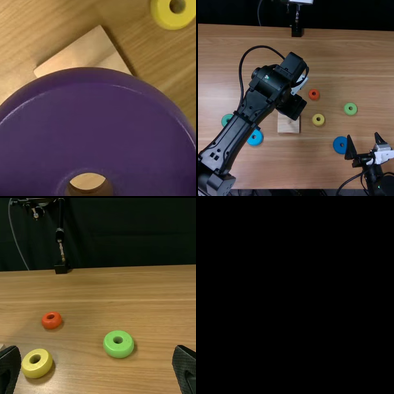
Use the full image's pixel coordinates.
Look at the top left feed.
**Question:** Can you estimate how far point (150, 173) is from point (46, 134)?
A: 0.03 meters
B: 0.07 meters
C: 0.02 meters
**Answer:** A: 0.03 meters

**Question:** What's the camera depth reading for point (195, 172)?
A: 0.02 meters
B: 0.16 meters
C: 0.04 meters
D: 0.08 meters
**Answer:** D: 0.08 meters

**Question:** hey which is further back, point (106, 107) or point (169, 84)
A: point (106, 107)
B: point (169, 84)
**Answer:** B: point (169, 84)

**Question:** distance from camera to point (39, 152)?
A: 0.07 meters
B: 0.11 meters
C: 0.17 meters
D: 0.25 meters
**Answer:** A: 0.07 meters

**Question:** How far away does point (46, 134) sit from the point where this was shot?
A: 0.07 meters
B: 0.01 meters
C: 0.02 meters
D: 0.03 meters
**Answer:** A: 0.07 meters

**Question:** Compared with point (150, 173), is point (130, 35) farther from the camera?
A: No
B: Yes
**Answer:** B: Yes

